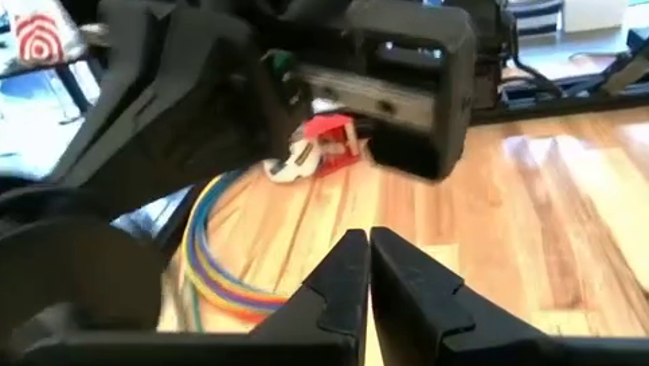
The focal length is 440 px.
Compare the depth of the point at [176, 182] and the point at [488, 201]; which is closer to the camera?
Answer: The point at [176, 182]
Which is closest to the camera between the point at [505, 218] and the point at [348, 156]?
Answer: The point at [505, 218]
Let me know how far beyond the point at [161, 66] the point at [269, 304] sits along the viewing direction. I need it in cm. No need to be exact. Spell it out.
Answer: Twenty-five centimetres
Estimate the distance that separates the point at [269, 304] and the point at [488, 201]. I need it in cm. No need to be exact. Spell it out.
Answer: Twenty-four centimetres
